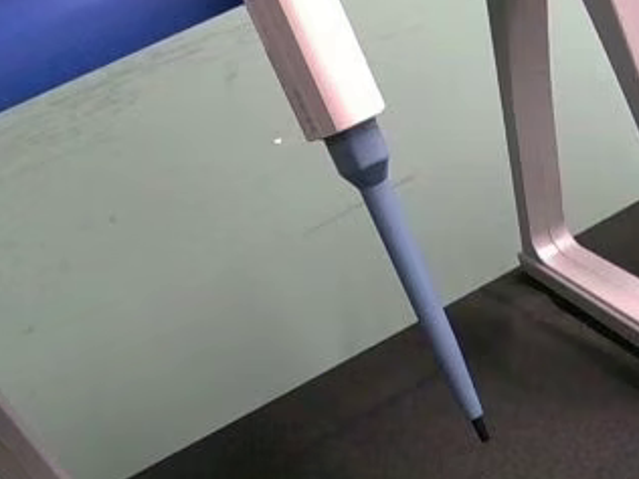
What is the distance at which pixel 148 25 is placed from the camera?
0.24m

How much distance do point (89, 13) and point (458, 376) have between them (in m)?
0.16

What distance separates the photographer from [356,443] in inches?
14.69

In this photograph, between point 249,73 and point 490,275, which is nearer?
point 249,73

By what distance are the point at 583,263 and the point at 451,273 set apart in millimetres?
398

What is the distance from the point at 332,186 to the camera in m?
0.74

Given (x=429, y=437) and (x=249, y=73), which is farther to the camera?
(x=249, y=73)

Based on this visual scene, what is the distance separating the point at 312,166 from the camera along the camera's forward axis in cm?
72.3

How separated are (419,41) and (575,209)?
0.25 meters

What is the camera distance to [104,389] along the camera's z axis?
711 millimetres

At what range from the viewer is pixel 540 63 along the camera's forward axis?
36.9cm

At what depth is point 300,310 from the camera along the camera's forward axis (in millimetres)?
761

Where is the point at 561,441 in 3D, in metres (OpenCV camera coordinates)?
(0.100, 0.084, 0.330)

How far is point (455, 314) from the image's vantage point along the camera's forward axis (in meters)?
0.43

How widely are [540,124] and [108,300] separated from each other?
432 millimetres

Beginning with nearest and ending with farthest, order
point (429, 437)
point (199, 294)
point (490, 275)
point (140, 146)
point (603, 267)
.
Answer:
point (429, 437) < point (603, 267) < point (140, 146) < point (199, 294) < point (490, 275)

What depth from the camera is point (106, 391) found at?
71.2cm

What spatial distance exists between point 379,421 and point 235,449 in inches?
3.08

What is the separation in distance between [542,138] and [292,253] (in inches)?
14.82

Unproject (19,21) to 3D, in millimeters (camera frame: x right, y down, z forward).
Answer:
(-89, -65, 235)

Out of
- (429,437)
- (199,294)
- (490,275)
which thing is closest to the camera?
(429,437)

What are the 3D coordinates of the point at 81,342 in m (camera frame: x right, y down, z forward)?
(-0.208, 0.090, 0.691)
